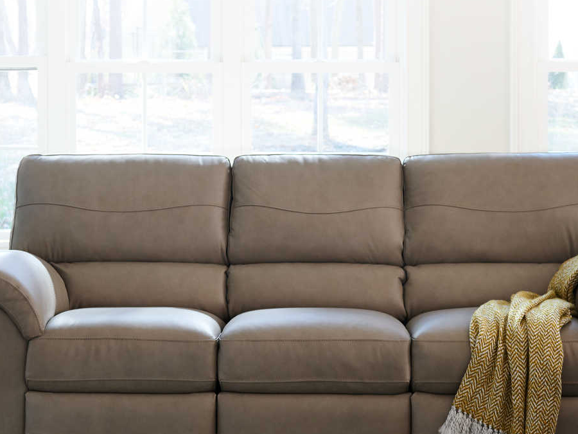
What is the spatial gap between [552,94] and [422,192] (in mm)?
1073

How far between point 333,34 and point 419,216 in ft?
3.78

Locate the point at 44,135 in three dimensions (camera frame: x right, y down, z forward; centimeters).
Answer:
(-104, -35, 457)

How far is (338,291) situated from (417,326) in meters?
0.44

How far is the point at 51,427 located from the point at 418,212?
1458mm

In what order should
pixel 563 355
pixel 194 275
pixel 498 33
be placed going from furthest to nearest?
1. pixel 498 33
2. pixel 194 275
3. pixel 563 355

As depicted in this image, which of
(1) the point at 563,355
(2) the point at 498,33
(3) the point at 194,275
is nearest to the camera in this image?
(1) the point at 563,355

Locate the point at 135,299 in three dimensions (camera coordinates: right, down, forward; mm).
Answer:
(-523, 281, 3635)

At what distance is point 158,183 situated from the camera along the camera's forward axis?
12.4 ft

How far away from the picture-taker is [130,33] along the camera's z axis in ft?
15.1

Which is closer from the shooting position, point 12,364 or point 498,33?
point 12,364

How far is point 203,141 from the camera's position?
463cm

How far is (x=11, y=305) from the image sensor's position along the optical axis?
3.15m

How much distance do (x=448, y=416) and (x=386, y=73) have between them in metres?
1.91

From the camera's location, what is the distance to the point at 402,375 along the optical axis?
10.2ft

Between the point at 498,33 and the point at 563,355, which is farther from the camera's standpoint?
the point at 498,33

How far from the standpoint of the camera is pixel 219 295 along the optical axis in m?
3.65

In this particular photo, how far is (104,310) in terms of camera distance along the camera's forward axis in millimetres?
3412

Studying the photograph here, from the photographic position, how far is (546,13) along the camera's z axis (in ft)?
14.7

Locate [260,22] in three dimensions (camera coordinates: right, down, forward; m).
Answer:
(-0.12, -0.83, 4.56)

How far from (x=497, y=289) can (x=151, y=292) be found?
1183 millimetres

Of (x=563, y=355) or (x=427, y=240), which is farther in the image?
(x=427, y=240)

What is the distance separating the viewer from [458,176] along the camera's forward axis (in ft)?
12.4
